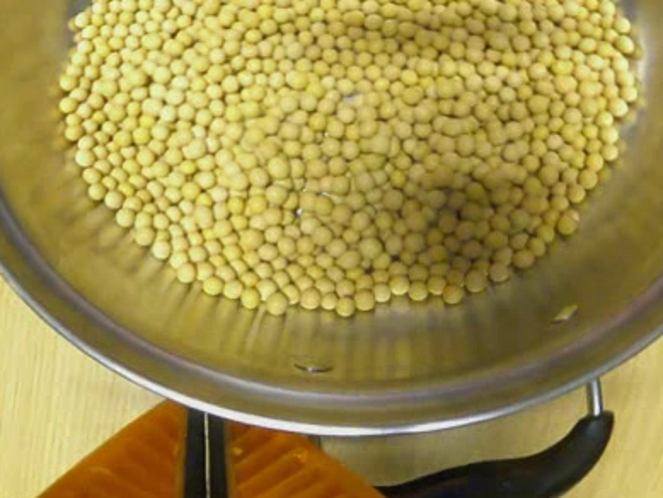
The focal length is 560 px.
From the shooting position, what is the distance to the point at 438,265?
0.579ft

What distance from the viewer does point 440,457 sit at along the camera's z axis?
0.612 ft

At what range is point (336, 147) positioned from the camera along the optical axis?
0.179 m

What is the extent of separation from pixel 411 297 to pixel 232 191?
2.80 inches

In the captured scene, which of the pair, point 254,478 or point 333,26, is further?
point 333,26

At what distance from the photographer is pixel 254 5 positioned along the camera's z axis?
0.183 m

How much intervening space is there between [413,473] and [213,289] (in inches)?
4.22

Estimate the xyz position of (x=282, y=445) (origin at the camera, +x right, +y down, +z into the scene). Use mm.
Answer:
(-9, 52, 119)

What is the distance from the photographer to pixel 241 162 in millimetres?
179

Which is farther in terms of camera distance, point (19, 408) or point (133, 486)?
point (19, 408)

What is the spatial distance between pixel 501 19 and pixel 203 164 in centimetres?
12.5

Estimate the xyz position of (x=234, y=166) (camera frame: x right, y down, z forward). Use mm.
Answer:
(-32, -31, 179)

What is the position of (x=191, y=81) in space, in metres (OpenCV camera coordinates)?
(-0.049, -0.069, 0.183)

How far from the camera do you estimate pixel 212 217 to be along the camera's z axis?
178mm

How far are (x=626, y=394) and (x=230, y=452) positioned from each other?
6.25 inches

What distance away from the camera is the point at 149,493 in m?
0.096

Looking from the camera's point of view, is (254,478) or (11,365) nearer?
(254,478)

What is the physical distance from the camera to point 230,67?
183mm

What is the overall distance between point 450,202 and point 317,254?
4.8cm

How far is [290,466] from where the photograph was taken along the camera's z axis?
11.1 centimetres

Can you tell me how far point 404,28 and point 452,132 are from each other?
47 millimetres
